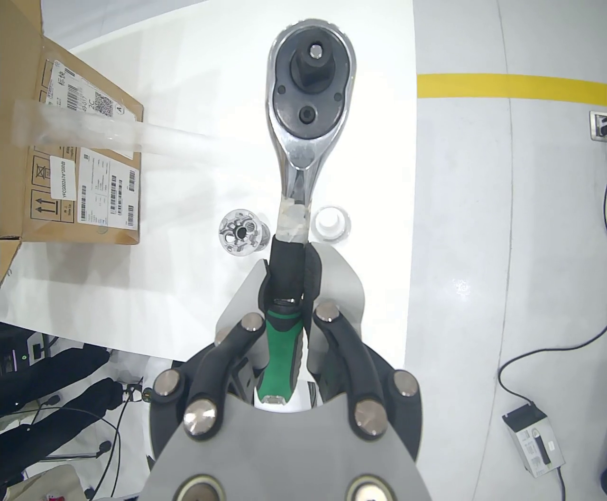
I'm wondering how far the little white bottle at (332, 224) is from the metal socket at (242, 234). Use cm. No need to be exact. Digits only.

13

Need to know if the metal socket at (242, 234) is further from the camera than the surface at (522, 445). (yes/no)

No.

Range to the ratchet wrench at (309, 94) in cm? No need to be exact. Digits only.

9

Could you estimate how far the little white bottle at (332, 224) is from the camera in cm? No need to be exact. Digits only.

20

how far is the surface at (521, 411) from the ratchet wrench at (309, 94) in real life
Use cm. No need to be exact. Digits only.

124

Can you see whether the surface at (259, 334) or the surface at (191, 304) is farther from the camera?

surface at (191, 304)

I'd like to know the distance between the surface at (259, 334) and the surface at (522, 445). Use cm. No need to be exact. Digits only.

122

